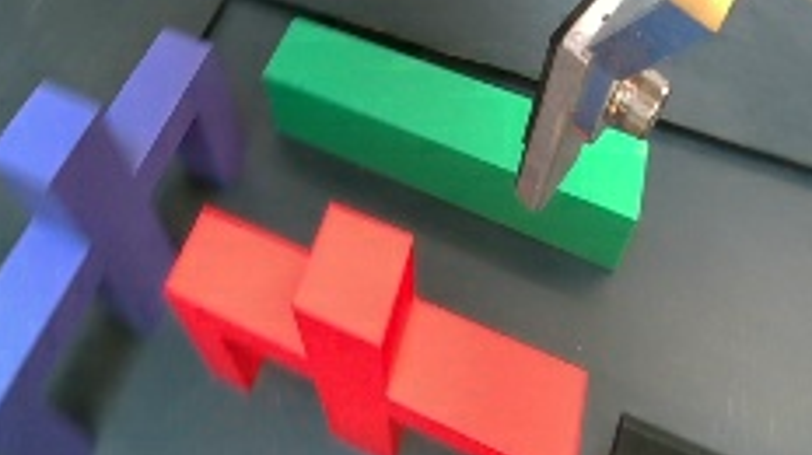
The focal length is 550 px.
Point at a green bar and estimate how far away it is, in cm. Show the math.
Position in the image: (442, 134)
Opposite edges: (267, 67), (639, 210)
Size in the image = sqrt((639 - 267)^2 + (210 - 67)^2) = 399 px
Physical size ≈ 19.8 cm
Depth = focal length * physical size / size in the image = 550 * 19.8 / 399 = 27.3 cm
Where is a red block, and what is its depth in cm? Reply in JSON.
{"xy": [355, 292], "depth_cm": 17.0}
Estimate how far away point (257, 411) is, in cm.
25.6
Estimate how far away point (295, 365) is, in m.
0.208
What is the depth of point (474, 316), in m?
0.271
